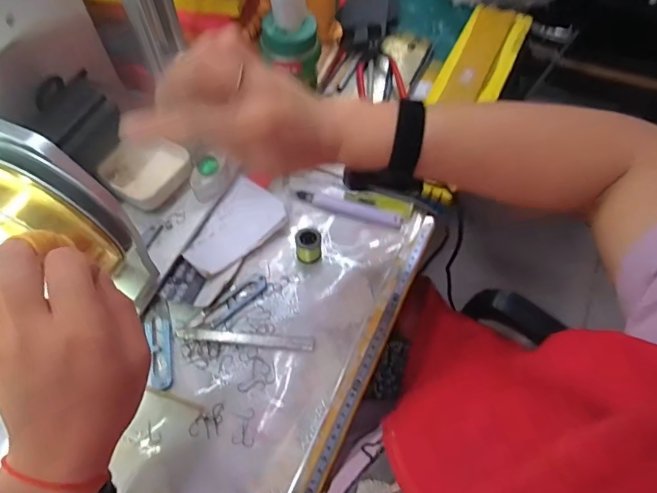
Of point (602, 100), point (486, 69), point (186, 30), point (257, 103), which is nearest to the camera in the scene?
point (257, 103)

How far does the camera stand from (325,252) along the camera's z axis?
0.498 meters

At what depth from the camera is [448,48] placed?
0.662 metres

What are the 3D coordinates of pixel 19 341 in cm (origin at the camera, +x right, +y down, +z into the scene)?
(-15.5, 4.7, 22.4)

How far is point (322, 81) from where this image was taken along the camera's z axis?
0.604 metres

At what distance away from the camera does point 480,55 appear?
60.9 centimetres

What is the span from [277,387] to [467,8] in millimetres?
615

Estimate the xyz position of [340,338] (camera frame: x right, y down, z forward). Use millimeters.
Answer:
(11, 90, 446)

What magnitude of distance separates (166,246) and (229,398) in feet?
0.556

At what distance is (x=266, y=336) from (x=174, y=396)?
0.099m

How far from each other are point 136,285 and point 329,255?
0.198m

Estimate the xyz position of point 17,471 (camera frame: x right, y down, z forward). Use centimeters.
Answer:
(-16.5, 11.9, 23.6)

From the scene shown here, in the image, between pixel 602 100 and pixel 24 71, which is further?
pixel 602 100

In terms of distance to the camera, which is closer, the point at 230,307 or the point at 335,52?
the point at 230,307

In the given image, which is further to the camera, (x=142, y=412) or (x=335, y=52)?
(x=335, y=52)

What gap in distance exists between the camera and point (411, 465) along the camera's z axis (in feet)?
0.974

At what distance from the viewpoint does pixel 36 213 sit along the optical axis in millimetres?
304

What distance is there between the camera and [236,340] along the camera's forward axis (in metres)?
0.446

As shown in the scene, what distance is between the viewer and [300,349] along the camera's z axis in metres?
0.439

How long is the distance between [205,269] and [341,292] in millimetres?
145

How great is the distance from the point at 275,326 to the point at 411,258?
16.2 centimetres

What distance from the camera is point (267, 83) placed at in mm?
295

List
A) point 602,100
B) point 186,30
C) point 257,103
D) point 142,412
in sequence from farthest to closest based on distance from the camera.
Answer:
point 602,100, point 186,30, point 142,412, point 257,103
